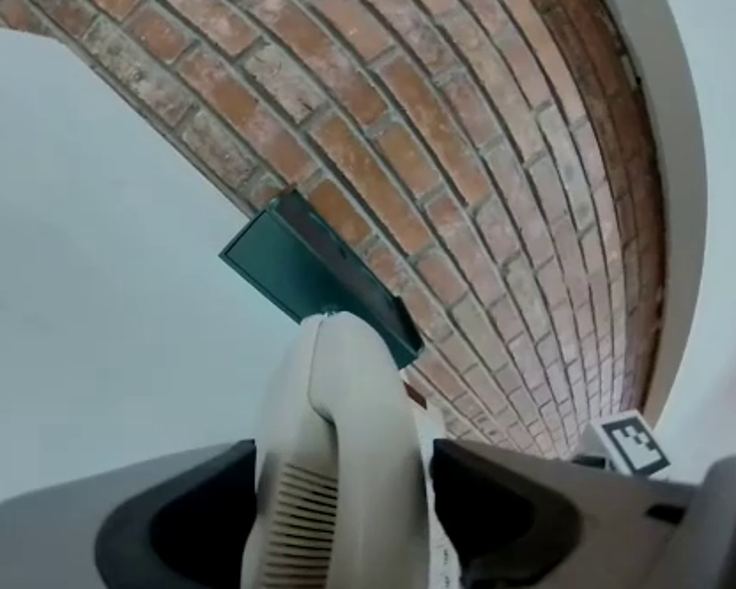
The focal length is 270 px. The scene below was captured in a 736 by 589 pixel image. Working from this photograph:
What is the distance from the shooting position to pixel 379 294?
0.38 meters

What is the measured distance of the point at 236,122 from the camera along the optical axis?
295 millimetres

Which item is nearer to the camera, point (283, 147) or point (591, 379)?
point (283, 147)

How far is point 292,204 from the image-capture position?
11.43 inches

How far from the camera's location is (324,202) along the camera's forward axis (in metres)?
0.36

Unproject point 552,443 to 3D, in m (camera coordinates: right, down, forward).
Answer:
(0.763, 0.590, 0.886)

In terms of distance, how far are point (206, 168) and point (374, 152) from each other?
23.0cm

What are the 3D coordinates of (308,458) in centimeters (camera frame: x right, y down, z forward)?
(-2.0, 5.5, 7.9)

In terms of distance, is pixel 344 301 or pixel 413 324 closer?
pixel 344 301

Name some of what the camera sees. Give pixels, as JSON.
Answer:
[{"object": "handset", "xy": [335, 444]}]

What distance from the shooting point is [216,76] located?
0.859ft

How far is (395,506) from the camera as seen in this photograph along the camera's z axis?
0.07 metres

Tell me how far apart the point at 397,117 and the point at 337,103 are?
81mm

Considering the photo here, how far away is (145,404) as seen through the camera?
0.357 ft

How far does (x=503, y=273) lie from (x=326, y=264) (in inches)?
13.94

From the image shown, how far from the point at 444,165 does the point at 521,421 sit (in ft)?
2.57

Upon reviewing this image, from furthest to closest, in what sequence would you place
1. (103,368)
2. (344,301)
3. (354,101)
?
(354,101)
(344,301)
(103,368)

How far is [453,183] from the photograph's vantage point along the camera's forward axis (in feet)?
1.24
